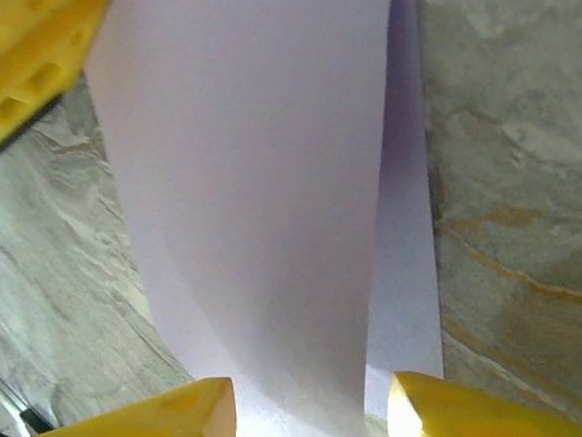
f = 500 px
### how far in front of the tool tip is the paper at (237, 64), along the approach
0.028 m ahead.

### which direction should the robot hand go, and how much, to face the paper at (237, 64) straight on
It needs 0.014 m to the left and 0.057 m up.

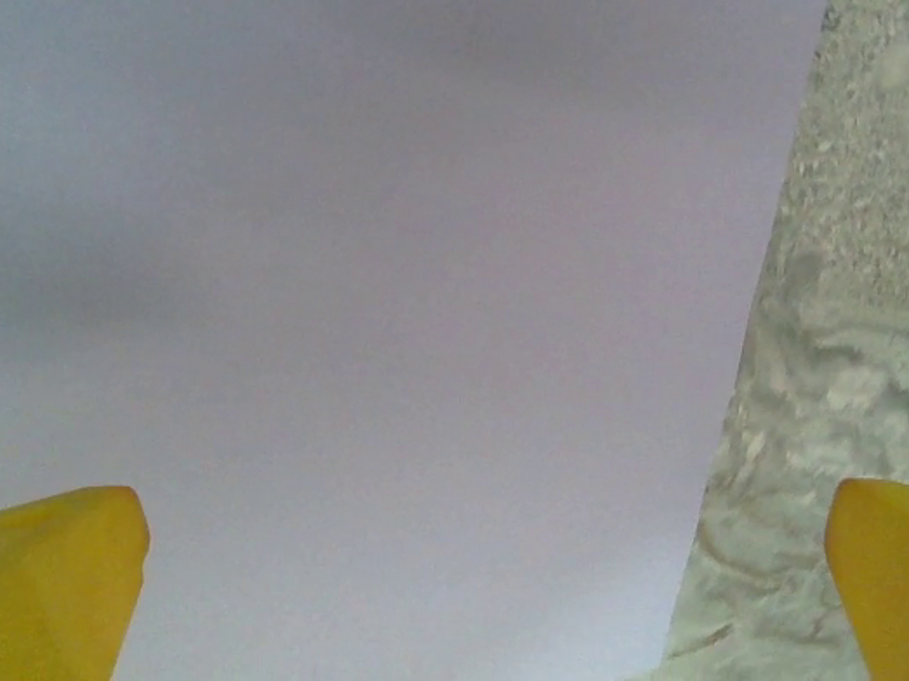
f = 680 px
### how far in front of the tool tip is the paper at (338, 228), along the approach
0.049 m ahead.

### which direction should the robot hand go, and how much, to face the paper at (338, 228) straight on
It needs 0.027 m to the left and 0.023 m up.

